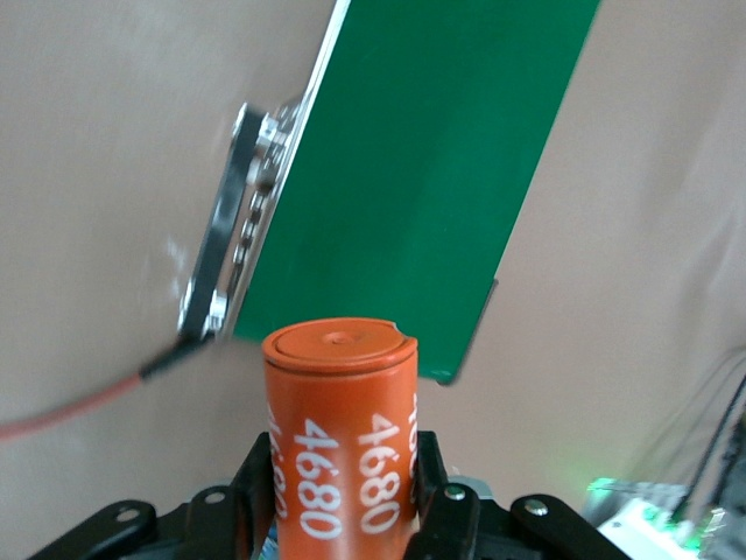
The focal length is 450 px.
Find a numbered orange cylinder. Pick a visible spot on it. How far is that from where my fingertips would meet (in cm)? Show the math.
Where the fingertips would meet: pixel (348, 455), depth ≈ 16.4 cm
Numbered orange cylinder: pixel (340, 376), depth ≈ 11.2 cm
Ahead = object depth - fingertip depth = 11.2 - 16.4 = -5.2 cm
Right of the fingertips ≈ 0.1 cm
Down from the fingertips ≈ -4.0 cm
Distance = √(ahead² + right² + down²) = √((-5.2)² + 0.1² + (-4.0)²) = 6.6 cm
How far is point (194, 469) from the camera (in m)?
0.32
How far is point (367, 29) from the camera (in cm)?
22.7
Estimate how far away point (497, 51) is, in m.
0.26
